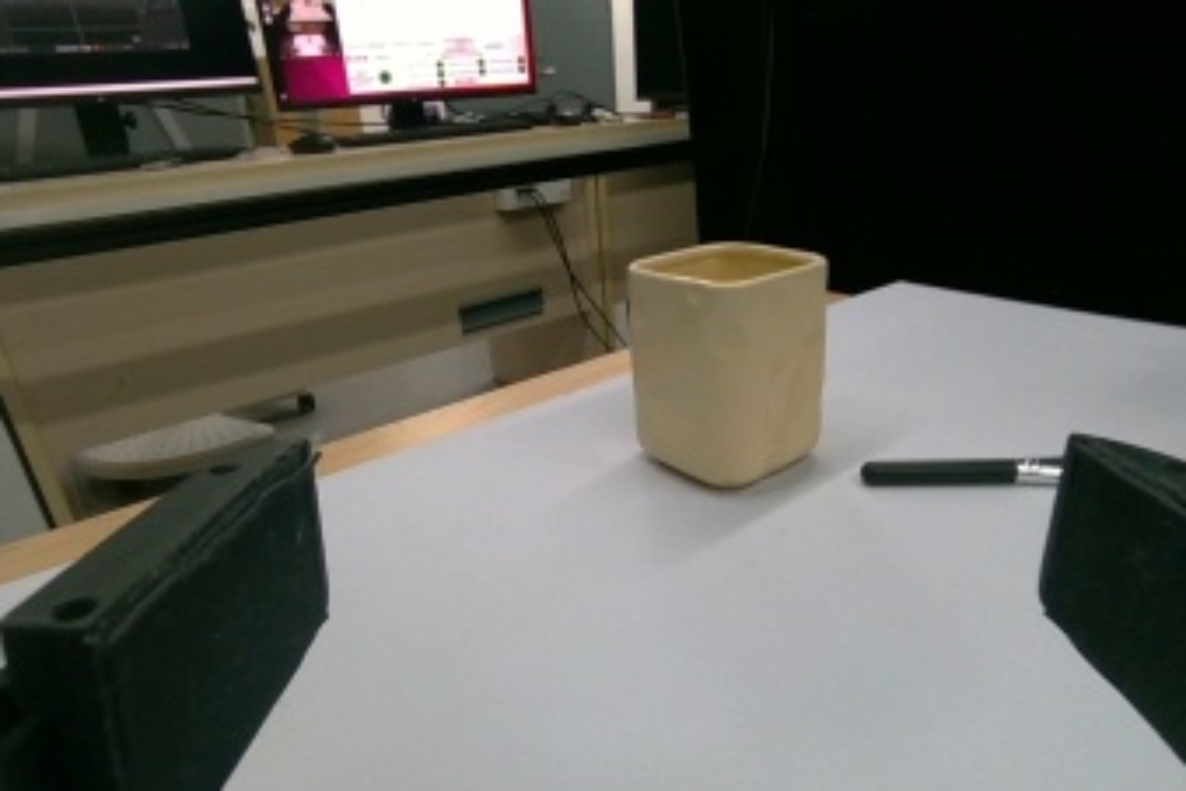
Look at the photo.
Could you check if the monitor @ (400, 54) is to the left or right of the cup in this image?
left
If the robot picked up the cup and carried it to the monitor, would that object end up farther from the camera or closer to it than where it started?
farther
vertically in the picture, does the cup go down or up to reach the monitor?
up
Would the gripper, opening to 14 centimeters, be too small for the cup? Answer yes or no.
no
